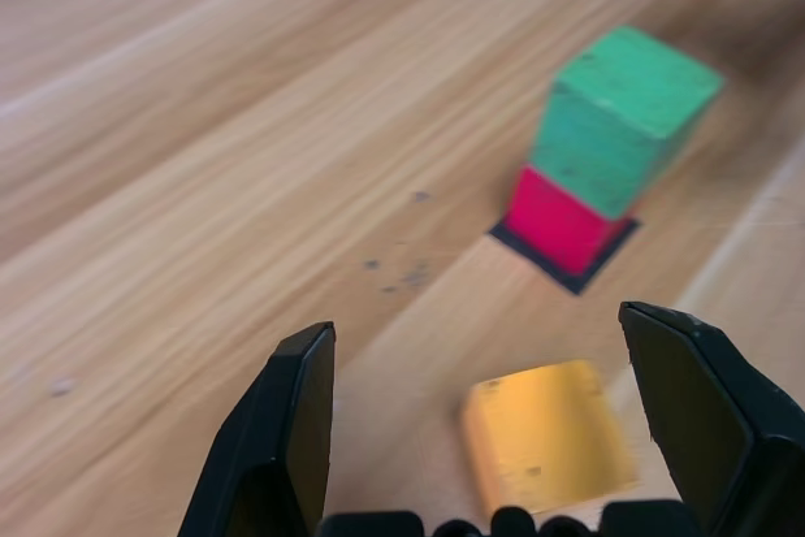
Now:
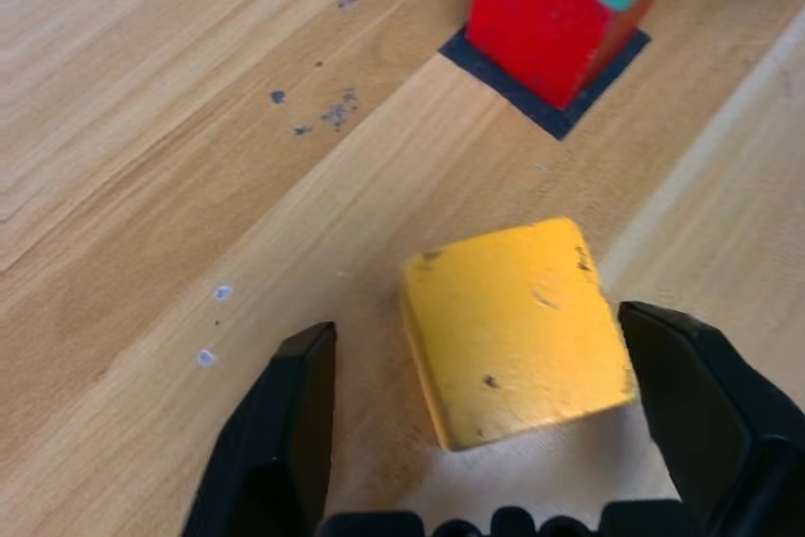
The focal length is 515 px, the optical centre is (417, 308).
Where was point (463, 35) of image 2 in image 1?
[505, 222]
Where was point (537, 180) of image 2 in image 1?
[562, 326]
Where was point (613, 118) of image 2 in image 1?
[616, 282]
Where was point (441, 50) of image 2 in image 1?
[488, 232]
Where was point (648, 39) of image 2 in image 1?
[641, 224]
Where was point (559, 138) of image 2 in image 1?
[576, 297]
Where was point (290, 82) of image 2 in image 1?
[380, 255]
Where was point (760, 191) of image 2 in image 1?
[733, 336]
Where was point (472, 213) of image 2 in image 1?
[514, 351]
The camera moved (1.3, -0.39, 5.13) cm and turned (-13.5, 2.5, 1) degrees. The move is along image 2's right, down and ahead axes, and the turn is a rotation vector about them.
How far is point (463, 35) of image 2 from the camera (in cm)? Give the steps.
Same point in image 1: (505, 222)
Lens distortion: small
With the camera's turn undone = (505, 222) rotated by (13.5, -2.5, -1) degrees = (485, 89)
Disparity in y = 89 - 35 = 54 px
Pixels from centre = 89 - 308 = -219 px
Depth = (focal length * move down - pixels from centre * move ahead) / disparity = (515 * (-0.39) - (-219) * 5.13) / 54 = (-200.85 - (-1123.47)) / 54 = 922.62 / 54 = 17.1 cm
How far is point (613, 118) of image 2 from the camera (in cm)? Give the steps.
Same point in image 1: (616, 282)
Lens distortion: small
With the camera's turn undone = (616, 282) rotated by (13.5, -2.5, -1) degrees = (597, 155)
Disparity in y = 155 - 118 = 37 px
Pixels from centre = 155 - 308 = -153 px
Depth = (focal length * move down - pixels from centre * move ahead) / disparity = (515 * (-0.39) - (-153) * 5.13) / 37 = (-200.85 - (-784.89)) / 37 = 584.04 / 37 = 15.8 cm
